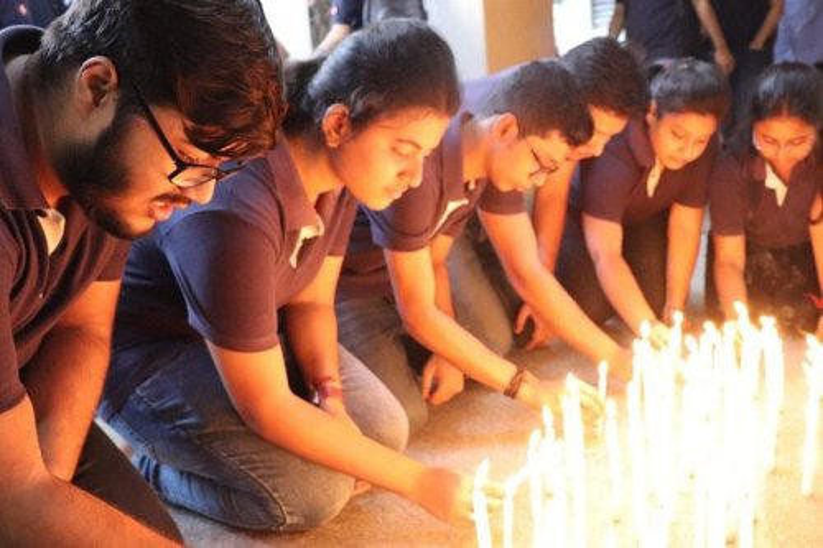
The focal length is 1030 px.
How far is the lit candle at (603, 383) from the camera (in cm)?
175.8
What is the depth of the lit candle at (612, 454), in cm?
162.4
